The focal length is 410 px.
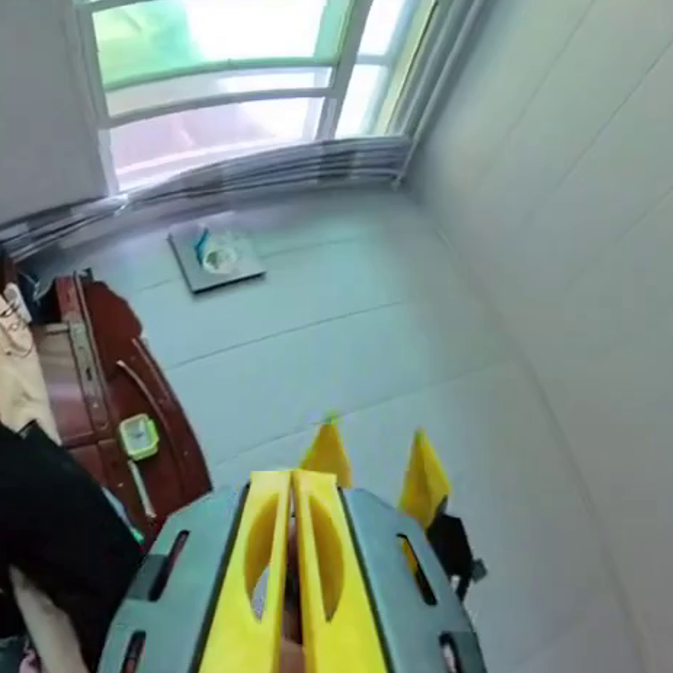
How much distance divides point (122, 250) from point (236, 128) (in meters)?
1.022

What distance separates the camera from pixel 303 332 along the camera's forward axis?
2298 mm

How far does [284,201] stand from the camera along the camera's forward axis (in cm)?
290.0

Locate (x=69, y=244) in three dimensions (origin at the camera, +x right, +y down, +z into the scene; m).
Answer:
(-1.598, -0.685, 2.266)

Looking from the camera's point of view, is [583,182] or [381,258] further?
[381,258]

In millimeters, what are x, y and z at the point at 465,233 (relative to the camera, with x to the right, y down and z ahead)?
(856, -725, 2765)

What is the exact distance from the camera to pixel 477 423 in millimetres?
2219

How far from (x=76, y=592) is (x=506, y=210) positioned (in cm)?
266.2

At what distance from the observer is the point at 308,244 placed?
2.700m

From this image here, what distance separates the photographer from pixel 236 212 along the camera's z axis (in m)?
2.742

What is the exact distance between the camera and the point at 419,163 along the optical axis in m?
3.004

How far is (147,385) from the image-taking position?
6.086 ft

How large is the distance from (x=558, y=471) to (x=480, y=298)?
1.215 metres

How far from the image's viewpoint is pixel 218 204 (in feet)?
8.781

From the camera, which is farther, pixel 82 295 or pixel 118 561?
pixel 82 295

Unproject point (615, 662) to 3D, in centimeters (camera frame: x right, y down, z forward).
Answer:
(176.7, 169.2, 157.8)

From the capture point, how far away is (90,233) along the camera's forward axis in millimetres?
2312

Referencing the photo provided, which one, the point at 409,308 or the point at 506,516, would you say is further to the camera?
the point at 409,308

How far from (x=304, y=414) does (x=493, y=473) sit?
1074 mm

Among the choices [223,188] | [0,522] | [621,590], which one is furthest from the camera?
[223,188]

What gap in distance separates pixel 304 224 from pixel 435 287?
0.940 meters

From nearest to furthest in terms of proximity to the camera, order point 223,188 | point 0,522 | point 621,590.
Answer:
point 0,522 → point 621,590 → point 223,188

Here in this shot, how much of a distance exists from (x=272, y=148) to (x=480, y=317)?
167.2 cm
